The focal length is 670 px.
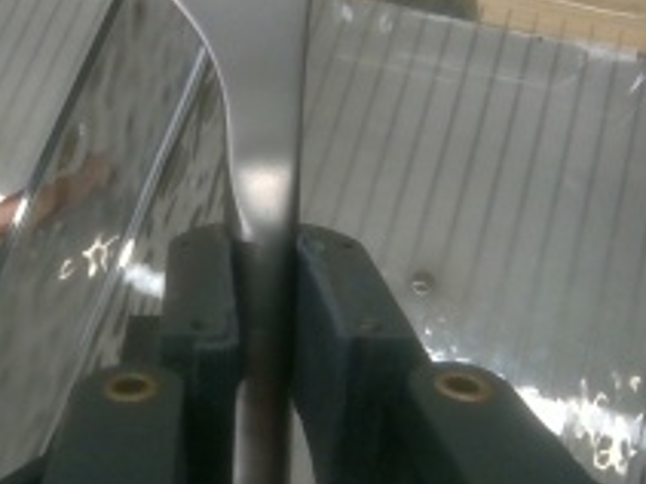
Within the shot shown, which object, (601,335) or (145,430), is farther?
(601,335)

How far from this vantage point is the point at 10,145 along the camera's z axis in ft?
0.843

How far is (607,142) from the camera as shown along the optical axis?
0.259 metres

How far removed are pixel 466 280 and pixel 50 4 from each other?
20.9 cm

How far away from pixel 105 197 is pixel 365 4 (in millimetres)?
134

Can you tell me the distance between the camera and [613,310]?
240 mm

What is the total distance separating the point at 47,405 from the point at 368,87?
16.7 cm

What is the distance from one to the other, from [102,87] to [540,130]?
15.9 centimetres

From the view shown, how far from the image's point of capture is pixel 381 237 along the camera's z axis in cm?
24.6

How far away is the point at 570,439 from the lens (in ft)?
0.744

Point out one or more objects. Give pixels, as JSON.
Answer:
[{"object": "knife", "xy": [243, 22]}]

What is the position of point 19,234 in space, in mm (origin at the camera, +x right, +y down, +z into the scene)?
(-82, -2, 169)

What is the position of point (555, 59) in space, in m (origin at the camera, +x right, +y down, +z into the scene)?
(0.086, -0.069, 0.269)

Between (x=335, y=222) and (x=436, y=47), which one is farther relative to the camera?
(x=436, y=47)

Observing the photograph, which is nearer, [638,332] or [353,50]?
[638,332]

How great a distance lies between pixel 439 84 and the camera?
26.5 centimetres

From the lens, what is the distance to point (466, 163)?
0.255m

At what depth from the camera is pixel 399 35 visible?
27.1 cm
